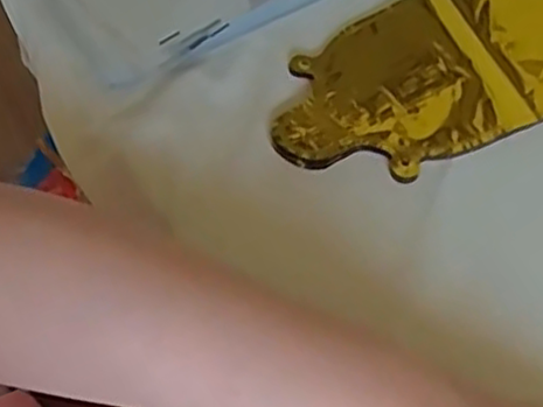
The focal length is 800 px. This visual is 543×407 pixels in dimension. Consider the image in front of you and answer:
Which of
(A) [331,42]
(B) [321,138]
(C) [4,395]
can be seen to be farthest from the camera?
(C) [4,395]

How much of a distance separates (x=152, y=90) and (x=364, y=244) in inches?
6.15

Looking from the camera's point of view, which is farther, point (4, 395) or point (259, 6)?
point (4, 395)

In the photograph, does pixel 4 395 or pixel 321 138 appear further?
pixel 4 395

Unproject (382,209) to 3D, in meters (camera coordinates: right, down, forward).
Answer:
(0.058, 0.003, 0.428)

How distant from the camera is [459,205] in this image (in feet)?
1.40

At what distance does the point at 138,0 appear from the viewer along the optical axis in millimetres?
510

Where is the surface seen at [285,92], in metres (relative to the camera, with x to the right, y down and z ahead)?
(0.008, -0.066, 0.471)

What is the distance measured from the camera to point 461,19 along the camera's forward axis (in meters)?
0.50

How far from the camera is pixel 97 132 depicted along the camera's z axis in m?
0.45

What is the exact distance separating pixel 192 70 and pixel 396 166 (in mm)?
136

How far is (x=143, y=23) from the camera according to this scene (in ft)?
1.64

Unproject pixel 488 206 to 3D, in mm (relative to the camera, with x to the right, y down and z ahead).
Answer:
(112, 1, 426)

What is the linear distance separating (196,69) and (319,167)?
10.3 centimetres

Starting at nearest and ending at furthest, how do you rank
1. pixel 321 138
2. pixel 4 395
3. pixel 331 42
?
1. pixel 321 138
2. pixel 331 42
3. pixel 4 395

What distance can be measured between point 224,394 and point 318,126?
169mm

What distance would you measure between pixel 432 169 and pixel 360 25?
0.12 meters

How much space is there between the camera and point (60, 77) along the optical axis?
475 millimetres

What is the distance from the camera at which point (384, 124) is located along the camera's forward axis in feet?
1.48

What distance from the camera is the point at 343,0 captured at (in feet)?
1.69

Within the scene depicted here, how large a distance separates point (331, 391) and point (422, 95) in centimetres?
20.5

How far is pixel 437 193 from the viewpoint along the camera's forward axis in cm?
43.2
